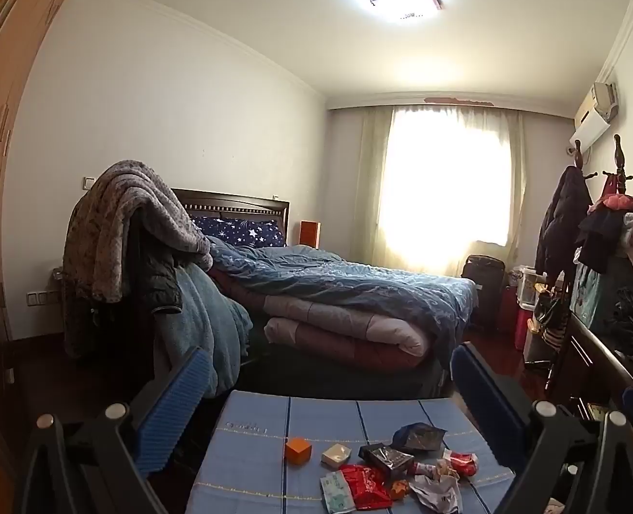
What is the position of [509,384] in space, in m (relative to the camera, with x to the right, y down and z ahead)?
(0.066, 0.044, 0.079)

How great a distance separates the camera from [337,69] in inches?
113.08

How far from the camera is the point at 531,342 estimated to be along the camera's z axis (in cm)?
182.3

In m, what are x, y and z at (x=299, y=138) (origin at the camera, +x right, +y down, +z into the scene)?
(-0.226, -1.462, 3.460)

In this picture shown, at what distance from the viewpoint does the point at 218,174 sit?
2567 millimetres

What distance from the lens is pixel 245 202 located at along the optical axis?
2.87m

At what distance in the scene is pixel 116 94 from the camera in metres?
1.55

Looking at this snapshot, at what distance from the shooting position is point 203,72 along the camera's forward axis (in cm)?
214.8

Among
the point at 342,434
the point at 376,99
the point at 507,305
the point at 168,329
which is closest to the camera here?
the point at 342,434

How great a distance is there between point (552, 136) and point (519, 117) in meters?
0.46

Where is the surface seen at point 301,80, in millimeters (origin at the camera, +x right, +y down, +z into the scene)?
(-216, -2223, 3279)

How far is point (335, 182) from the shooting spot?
3859mm

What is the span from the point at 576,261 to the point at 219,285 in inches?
67.48

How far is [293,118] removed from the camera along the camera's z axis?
10.833 feet

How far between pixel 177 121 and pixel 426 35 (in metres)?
2.19

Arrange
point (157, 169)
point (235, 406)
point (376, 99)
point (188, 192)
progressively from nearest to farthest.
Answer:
point (235, 406) < point (157, 169) < point (188, 192) < point (376, 99)

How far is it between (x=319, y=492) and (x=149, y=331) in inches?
22.84

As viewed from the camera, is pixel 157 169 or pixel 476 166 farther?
pixel 476 166

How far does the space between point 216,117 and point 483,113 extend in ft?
9.57

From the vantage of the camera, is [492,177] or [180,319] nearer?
[180,319]

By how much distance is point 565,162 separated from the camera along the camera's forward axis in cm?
234.3

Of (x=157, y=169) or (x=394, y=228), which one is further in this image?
(x=394, y=228)

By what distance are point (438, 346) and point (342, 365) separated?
299mm
